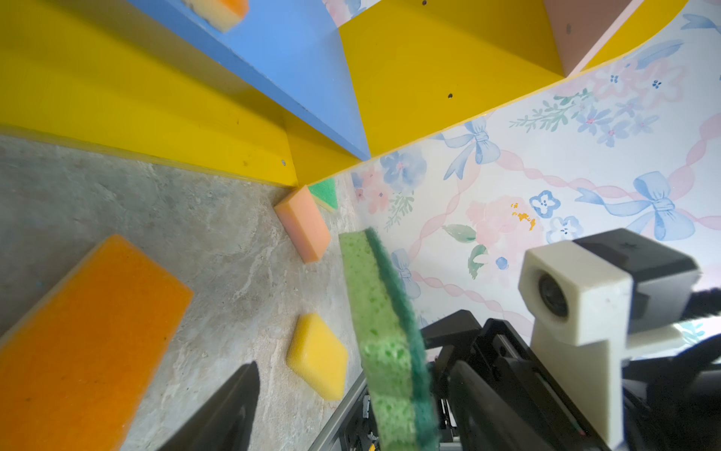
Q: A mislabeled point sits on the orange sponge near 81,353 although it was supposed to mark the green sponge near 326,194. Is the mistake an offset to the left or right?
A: left
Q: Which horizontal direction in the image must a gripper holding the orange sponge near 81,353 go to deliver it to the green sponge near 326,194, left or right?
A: right
